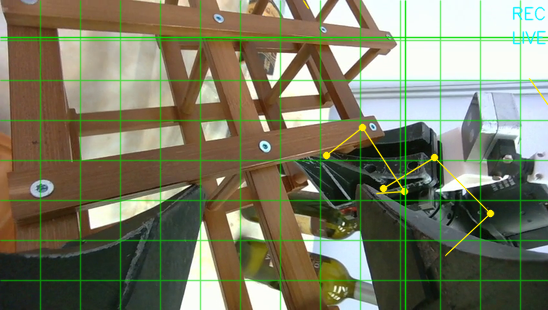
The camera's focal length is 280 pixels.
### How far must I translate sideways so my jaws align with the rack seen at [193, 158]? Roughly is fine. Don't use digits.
four centimetres to the left

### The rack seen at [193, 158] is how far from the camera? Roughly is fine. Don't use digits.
fourteen centimetres

